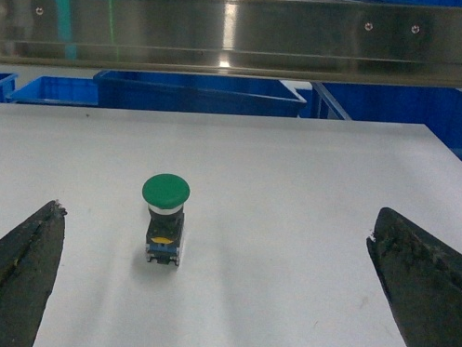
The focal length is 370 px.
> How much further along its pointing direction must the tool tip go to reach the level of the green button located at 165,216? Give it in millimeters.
About 148 millimeters
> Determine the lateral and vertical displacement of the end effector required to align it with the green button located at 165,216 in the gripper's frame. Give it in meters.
Left 0.026 meters, down 0.138 meters
